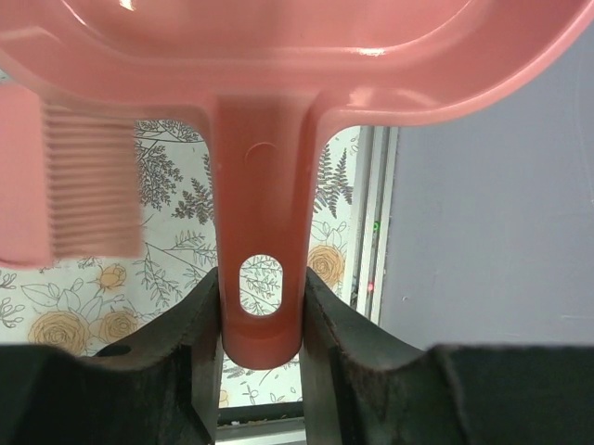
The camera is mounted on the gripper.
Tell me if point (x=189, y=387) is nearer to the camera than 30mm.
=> nope
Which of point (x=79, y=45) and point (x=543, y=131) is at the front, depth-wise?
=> Pretty sure it's point (x=79, y=45).
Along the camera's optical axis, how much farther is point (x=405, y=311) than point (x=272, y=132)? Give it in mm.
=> 326mm more distance.
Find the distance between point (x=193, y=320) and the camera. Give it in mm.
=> About 90mm.
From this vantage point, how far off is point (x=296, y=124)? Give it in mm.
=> Looks like 88mm.
